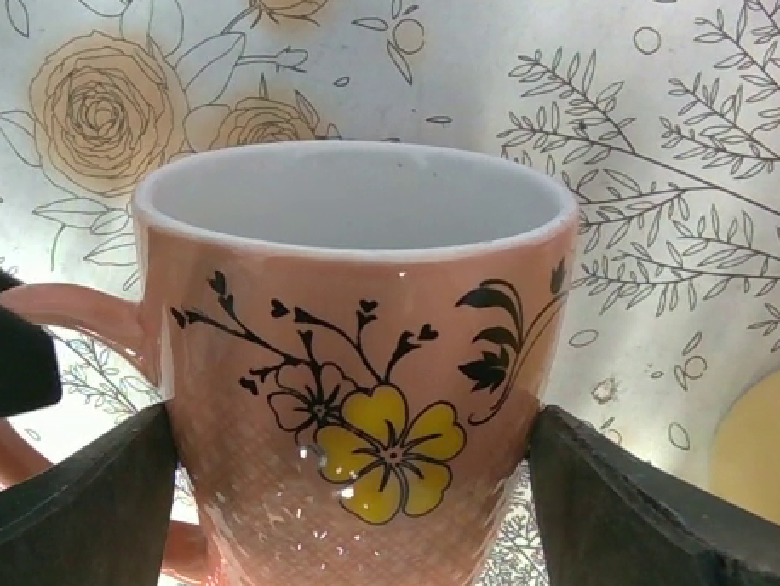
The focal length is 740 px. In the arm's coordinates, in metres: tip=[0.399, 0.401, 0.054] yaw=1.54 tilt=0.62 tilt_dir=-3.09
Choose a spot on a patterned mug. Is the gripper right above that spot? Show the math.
Patterned mug: at (341, 329)
Where the gripper would land: (352, 420)
Gap right in the image: about 0.001 m
Gap up in the image: about 0.028 m
Image right, in the arm's axes = (cos(yaw), sin(yaw)) = (cos(1.54), sin(1.54)) = (0.031, 1.000)
Image up, in the arm's axes = (-sin(yaw), cos(yaw)) = (-1.000, 0.031)
Move = gap right * image right + gap up * image up = 0.001 * (0.031, 1.000) + 0.028 * (-1.000, 0.031) = (-0.028, 0.002) m
New position = tip + move = (0.399, 0.401) + (-0.028, 0.002) = (0.371, 0.403) m
Length of the move = sqrt((-0.028)^2 + 0.002^2) = 0.028 m
Lined up (within 0.02 m)? 0.028 >= 0.02, so no
